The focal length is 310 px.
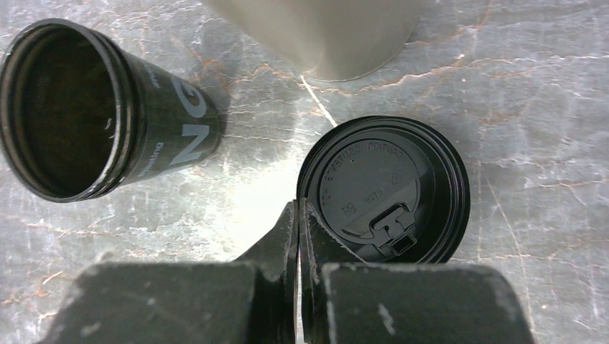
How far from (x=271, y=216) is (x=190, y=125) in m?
0.088

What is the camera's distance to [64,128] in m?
0.187

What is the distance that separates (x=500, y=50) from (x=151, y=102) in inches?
7.78

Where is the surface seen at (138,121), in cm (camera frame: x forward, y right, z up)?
(14.8, -7.9, 2.5)

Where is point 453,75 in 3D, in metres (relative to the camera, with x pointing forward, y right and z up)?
(0.189, 0.092, 0.060)

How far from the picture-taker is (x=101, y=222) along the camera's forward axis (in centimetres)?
29.0

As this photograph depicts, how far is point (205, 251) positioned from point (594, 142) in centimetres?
26.9

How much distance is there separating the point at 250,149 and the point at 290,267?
0.172 m

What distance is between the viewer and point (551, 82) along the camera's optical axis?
0.571 feet

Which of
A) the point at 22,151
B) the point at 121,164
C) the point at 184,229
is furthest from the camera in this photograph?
the point at 184,229

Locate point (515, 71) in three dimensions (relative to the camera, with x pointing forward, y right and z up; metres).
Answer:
(0.179, 0.124, 0.059)

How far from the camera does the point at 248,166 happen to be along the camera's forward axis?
9.35 inches

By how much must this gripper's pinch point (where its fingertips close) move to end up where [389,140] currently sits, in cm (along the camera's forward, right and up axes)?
(2.7, 5.1, 3.5)

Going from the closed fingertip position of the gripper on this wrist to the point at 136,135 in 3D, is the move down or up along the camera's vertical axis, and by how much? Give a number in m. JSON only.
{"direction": "up", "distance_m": 0.035}

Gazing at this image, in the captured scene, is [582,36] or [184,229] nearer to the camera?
[582,36]

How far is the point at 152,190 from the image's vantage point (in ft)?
0.880

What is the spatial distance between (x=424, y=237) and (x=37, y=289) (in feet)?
1.284

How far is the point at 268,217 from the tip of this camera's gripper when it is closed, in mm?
91

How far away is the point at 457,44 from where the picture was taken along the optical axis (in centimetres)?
18.7

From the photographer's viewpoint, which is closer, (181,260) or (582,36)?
(582,36)

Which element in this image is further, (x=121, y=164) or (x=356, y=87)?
(x=356, y=87)

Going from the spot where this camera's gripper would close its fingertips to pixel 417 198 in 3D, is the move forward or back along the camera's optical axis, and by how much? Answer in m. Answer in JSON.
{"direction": "forward", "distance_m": 0.026}

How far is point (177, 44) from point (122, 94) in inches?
5.23

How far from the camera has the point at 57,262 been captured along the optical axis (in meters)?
0.314

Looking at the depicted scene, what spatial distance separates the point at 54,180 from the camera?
0.558 feet

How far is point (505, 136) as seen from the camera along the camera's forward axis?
7.21 inches

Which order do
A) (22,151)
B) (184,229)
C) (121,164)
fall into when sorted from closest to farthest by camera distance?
(121,164), (22,151), (184,229)
